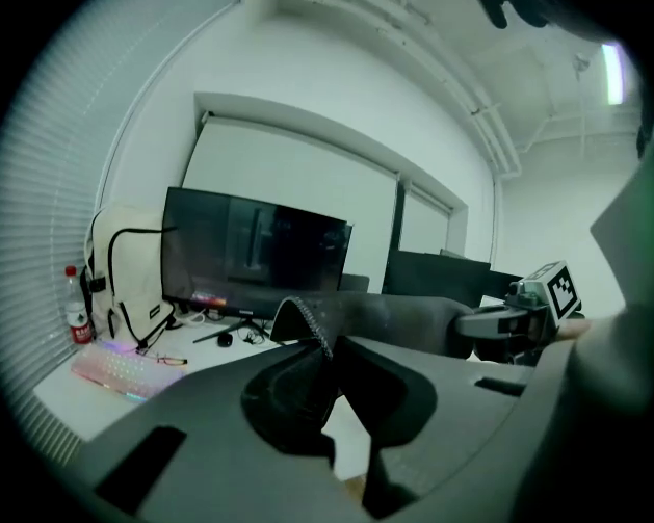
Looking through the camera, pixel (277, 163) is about 74.4 cm away.
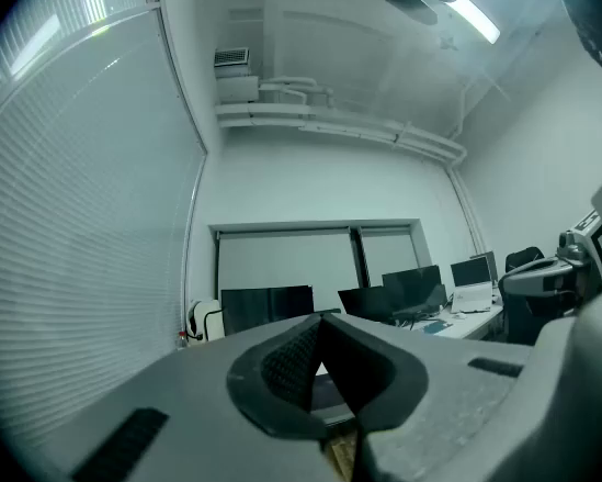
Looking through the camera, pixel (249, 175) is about 160.0 cm away.
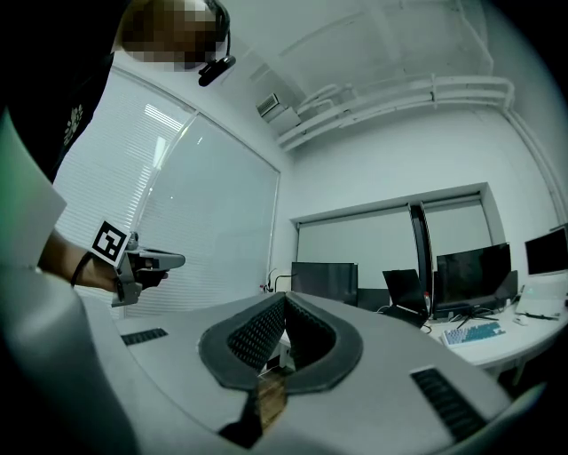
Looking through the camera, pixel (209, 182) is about 100.6 cm away.
